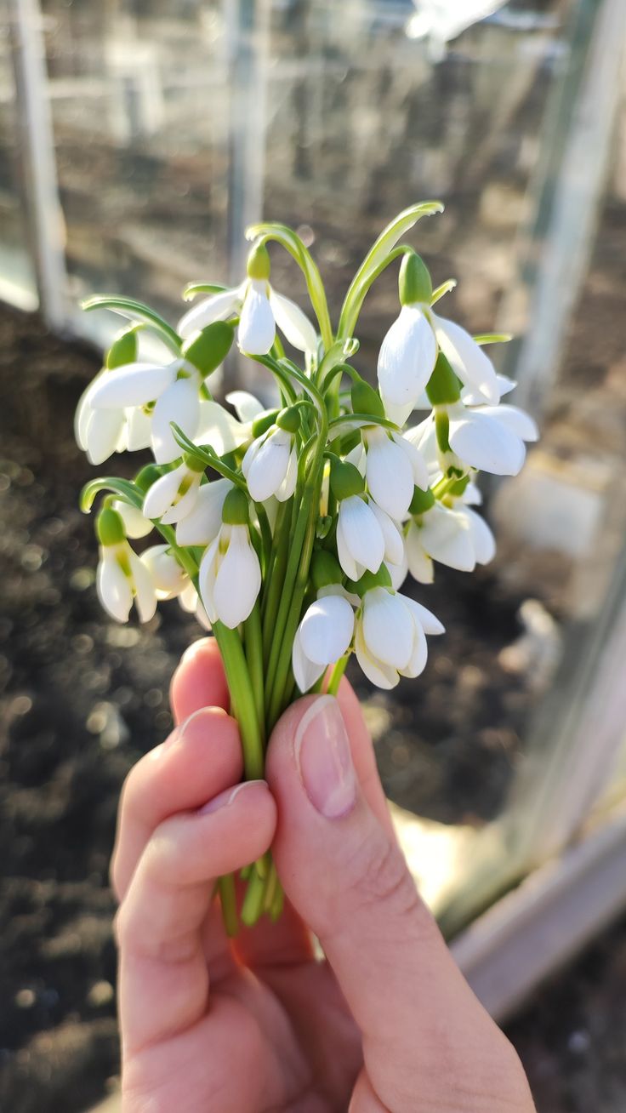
Width-wise, the flower stem bundle comes in at 6.1cm.
To grasp the snowdrop flower seen at (423, 349), the gripper must open about 1.3cm.
The actual length of the snowdrop flower seen at (423, 349) is close to 2.1cm.
In real life, the flower stem bundle is about 11.0cm long.
